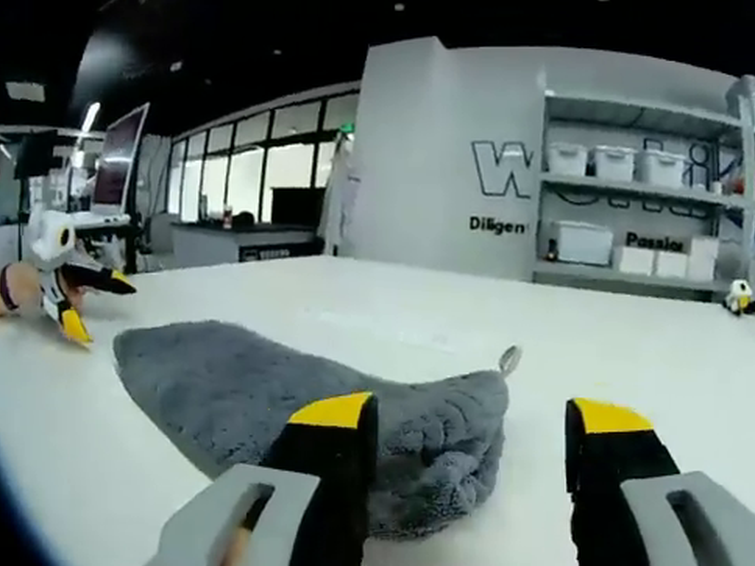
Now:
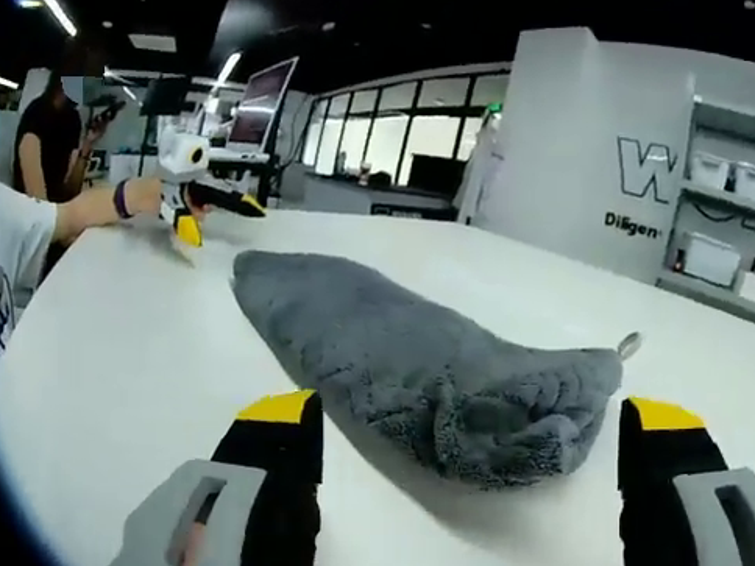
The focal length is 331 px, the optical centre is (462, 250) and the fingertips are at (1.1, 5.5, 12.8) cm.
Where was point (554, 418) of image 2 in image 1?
[447, 458]
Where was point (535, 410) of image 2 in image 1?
[426, 454]
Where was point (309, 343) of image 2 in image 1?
[200, 427]
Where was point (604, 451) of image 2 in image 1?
[513, 470]
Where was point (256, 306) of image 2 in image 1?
[144, 393]
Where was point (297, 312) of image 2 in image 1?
[182, 394]
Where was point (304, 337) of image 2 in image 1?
[194, 421]
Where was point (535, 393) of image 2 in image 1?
[420, 439]
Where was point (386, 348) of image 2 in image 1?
[271, 418]
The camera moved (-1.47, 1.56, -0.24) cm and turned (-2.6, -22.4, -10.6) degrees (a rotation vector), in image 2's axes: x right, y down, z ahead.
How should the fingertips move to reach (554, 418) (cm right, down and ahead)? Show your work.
In image 1: (447, 458)
Lens distortion: too large to triangulate
Depth ≈ 14.4 cm
Right of the camera ≈ 4.6 cm
Down from the camera ≈ 8.3 cm
From the fingertips = (right, down, depth) - fingertips = (4.6, 8.3, 14.4) - (1.1, 5.5, 12.8) = (3.5, 2.8, 1.6) cm
Between the fingers? no
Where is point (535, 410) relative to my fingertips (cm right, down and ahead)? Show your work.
In image 1: (426, 454)
Lens distortion: too large to triangulate
Depth ≈ 16.1 cm
Right of the camera ≈ 4.0 cm
Down from the camera ≈ 8.7 cm
From the fingertips = (right, down, depth) - fingertips = (4.0, 8.7, 16.1) - (1.1, 5.5, 12.8) = (2.9, 3.2, 3.3) cm
Between the fingers? no
